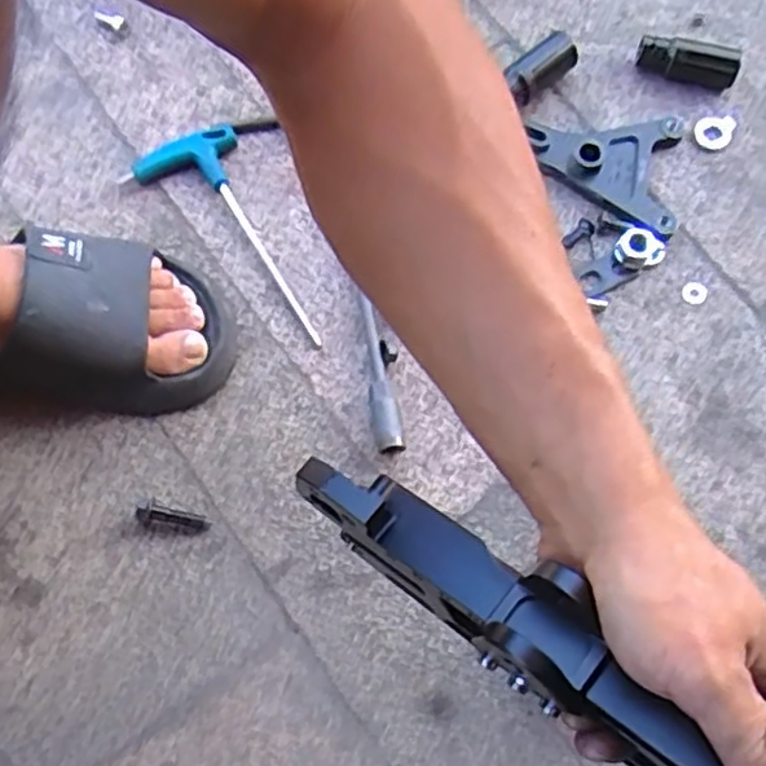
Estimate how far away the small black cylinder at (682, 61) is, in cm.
61.0
